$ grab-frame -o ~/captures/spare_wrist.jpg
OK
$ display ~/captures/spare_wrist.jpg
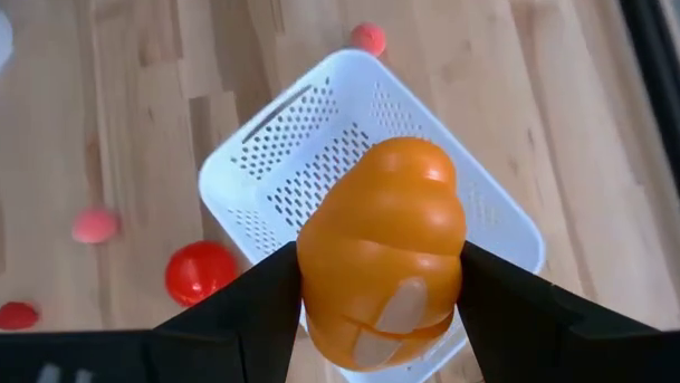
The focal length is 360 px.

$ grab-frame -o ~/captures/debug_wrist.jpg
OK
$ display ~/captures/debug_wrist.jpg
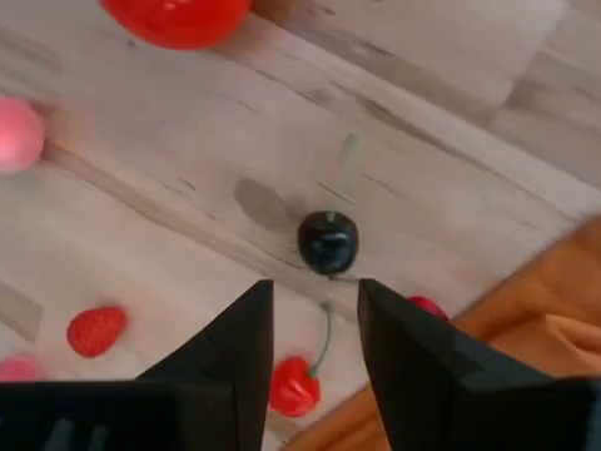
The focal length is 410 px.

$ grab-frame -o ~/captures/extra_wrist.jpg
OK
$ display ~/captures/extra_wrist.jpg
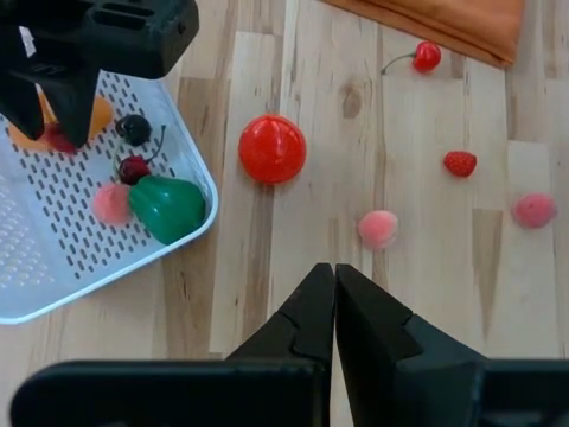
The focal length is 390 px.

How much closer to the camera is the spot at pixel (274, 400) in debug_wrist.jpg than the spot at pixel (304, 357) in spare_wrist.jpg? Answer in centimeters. 12.0 cm
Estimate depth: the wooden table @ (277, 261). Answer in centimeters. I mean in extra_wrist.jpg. 32.2 cm
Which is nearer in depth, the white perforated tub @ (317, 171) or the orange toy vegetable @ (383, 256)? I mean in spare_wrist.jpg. the orange toy vegetable
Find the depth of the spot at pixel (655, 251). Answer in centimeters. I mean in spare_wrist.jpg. 29.3 cm
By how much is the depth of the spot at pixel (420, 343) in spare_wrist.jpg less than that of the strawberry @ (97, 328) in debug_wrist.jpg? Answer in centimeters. 10.6 cm
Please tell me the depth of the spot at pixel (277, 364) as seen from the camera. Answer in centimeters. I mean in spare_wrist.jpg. 7.9 cm
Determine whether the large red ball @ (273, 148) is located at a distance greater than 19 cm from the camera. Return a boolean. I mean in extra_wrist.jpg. true
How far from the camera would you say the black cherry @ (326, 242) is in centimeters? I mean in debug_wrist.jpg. 15.2 cm
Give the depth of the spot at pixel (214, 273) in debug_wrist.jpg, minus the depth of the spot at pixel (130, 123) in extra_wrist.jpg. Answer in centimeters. -12.7 cm
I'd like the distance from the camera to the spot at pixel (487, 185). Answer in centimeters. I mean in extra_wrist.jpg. 35.0 cm
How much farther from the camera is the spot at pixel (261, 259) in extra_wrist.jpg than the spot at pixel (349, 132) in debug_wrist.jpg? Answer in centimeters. 16.8 cm
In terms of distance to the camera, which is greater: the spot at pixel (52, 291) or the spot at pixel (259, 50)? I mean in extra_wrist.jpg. the spot at pixel (259, 50)
